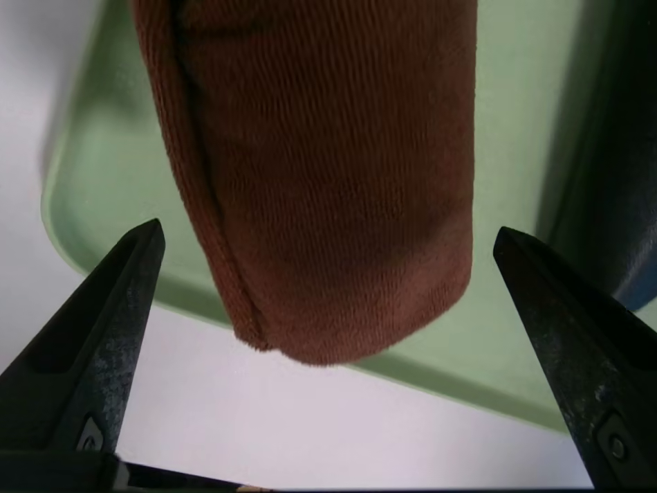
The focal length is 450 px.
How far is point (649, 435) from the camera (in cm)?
6.7
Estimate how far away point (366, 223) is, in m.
0.10
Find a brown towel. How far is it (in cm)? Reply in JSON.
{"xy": [322, 174], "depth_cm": 9.7}
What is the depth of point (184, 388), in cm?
23.0
